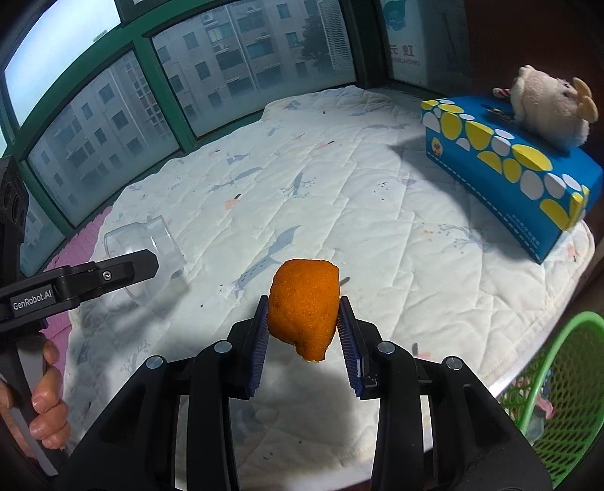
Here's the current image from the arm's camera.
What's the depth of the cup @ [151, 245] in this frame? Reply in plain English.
I'd say 0.133 metres.
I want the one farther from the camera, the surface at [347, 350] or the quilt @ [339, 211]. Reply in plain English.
The quilt @ [339, 211] is further away.
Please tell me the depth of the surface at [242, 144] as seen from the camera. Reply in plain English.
0.485 metres, roughly.
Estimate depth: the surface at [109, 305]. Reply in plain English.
0.259 metres.
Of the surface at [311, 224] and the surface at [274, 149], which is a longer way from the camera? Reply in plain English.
The surface at [274, 149].
